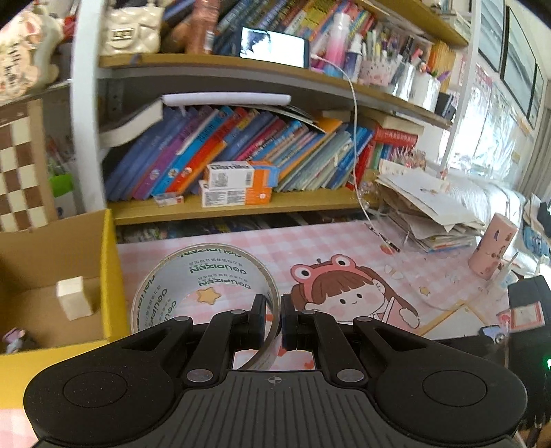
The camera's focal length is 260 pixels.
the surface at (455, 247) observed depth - 24 in
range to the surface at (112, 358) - 2 in
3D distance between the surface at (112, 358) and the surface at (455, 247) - 32 in
